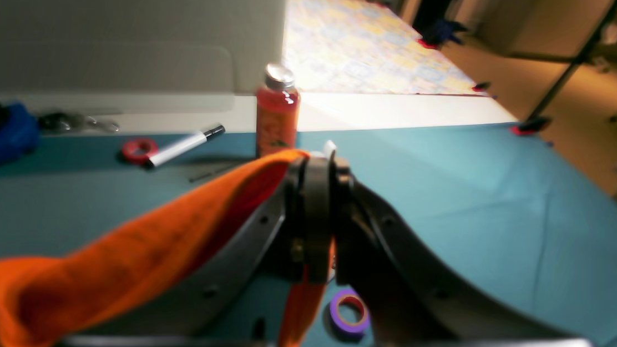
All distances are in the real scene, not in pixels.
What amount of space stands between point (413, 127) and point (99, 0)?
0.56m

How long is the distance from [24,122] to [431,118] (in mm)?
708

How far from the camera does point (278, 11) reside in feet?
1.79

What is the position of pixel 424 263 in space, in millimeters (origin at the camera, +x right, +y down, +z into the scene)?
(25, 19, 64)

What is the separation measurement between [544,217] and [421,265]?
0.57 metres

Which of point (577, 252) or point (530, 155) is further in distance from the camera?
point (530, 155)

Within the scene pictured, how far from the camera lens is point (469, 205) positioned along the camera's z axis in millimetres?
480

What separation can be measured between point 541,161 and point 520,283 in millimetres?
335

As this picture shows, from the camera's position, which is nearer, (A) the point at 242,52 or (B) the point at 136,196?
(B) the point at 136,196

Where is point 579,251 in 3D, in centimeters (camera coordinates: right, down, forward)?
(42.3, 12.2, 44.3)

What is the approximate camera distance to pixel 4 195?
391 millimetres

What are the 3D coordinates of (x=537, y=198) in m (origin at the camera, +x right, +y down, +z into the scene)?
(0.408, 0.044, 0.515)

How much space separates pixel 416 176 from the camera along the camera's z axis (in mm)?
512

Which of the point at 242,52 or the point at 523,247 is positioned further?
the point at 242,52

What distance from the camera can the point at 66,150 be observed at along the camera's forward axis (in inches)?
17.78

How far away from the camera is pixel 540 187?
0.54 metres

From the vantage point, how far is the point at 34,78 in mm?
512

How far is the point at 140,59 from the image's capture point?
1.762 feet

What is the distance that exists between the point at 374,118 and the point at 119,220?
47.7 centimetres

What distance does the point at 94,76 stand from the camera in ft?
1.76

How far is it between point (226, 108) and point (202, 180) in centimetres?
17.8
